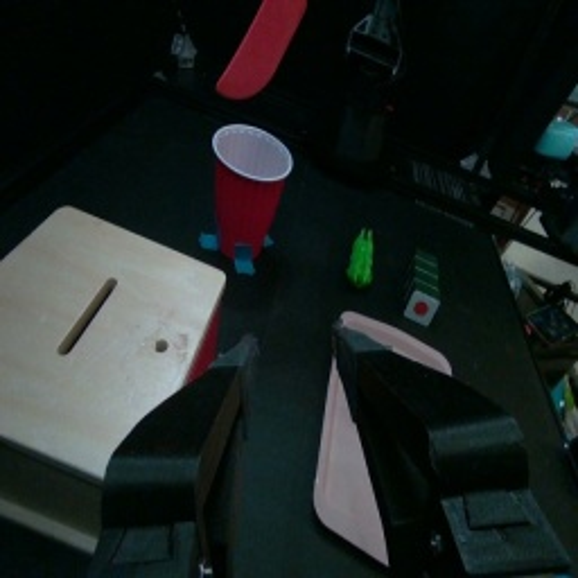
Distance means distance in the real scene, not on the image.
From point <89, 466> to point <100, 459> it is 0.6 centimeters.
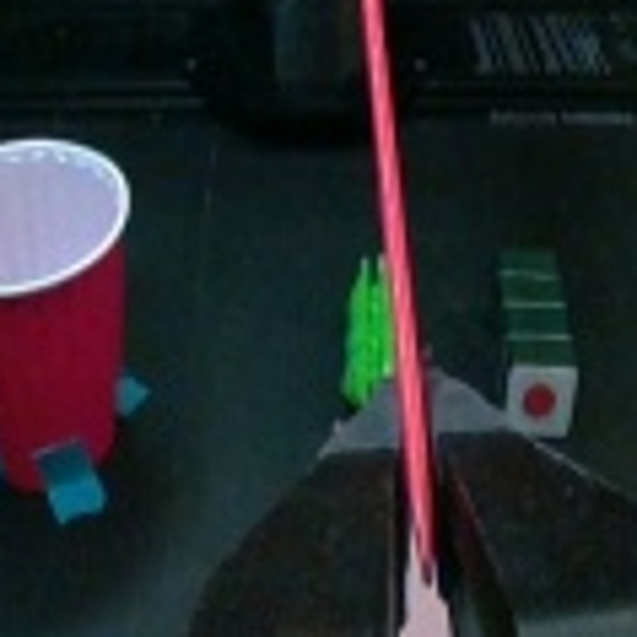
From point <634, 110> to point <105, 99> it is 52.3 centimeters.
